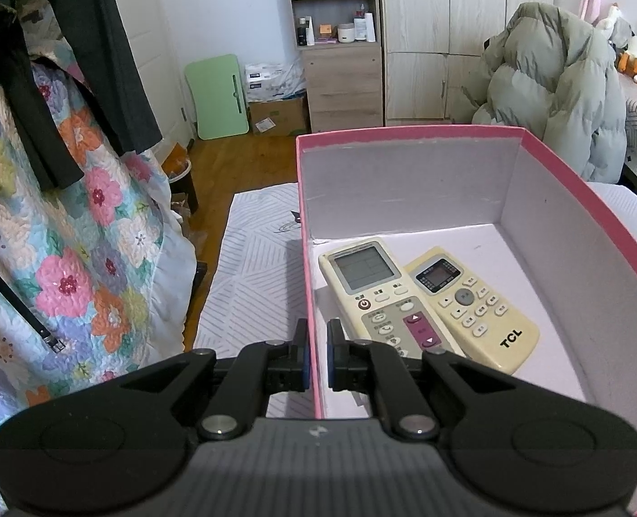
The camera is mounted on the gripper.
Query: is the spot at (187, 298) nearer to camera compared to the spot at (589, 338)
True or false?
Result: False
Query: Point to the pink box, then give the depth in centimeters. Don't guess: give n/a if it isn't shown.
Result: (406, 132), 24 cm
